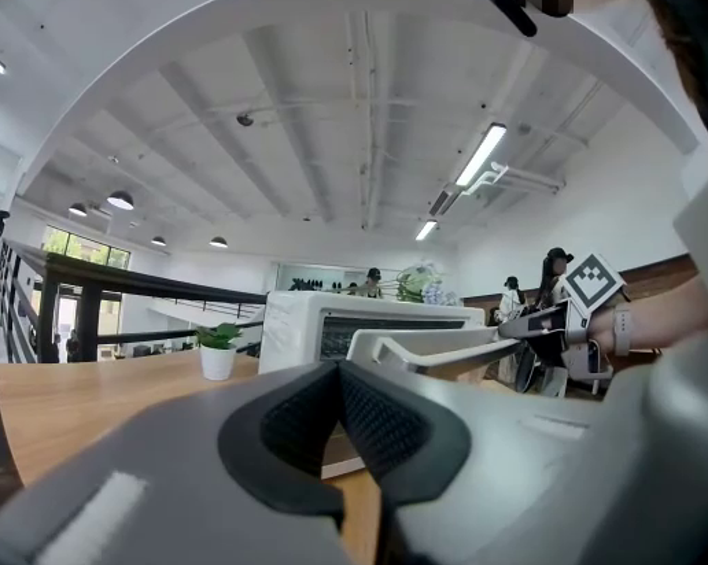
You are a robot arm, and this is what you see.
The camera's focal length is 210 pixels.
**Between pixel (210, 124) and pixel (464, 130), how far is it, in m?**
4.14 m.

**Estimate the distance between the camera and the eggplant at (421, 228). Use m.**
I don't see an eggplant.

**Pixel (382, 242) is how far from the camera, in m?**
6.37 m.

**Is an oven in the frame? Return a boolean.**
True

